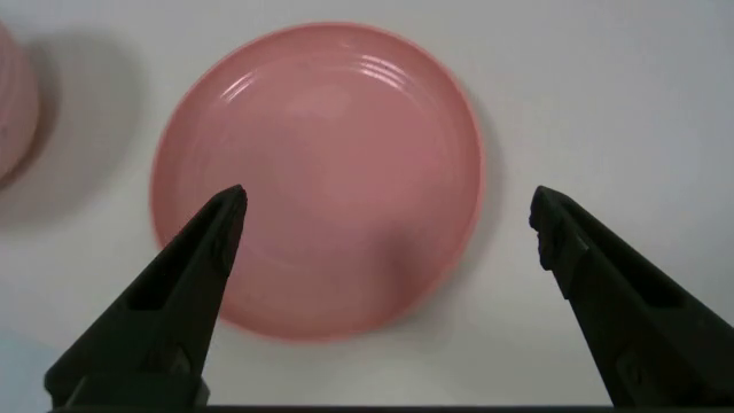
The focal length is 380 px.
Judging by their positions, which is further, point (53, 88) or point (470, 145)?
point (53, 88)

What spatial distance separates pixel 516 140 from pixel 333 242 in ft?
0.350

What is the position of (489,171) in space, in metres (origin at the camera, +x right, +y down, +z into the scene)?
(0.063, -0.018, 0.187)

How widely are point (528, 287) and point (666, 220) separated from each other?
0.070 m

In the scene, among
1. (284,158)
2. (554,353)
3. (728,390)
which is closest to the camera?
(728,390)

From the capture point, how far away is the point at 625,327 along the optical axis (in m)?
0.078

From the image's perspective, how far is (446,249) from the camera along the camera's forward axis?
0.171m

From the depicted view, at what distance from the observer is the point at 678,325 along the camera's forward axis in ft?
0.228

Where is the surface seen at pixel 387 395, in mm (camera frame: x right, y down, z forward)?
(11, 84, 168)

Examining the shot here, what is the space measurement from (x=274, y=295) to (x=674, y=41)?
243mm

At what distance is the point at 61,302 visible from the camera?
0.667 feet

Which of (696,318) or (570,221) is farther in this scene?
(570,221)

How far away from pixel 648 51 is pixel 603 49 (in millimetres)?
21

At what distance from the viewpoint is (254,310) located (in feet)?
0.601

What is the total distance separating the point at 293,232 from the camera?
0.641ft

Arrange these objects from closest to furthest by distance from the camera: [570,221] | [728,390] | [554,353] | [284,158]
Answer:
[728,390]
[570,221]
[554,353]
[284,158]

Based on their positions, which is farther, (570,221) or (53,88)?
(53,88)

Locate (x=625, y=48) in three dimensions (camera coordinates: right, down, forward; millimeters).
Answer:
(138, -84, 195)

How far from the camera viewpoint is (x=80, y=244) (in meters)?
0.211

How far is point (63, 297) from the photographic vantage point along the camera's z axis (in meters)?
0.204

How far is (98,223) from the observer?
0.214m

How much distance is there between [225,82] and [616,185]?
8.20 inches

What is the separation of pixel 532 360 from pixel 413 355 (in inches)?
2.01
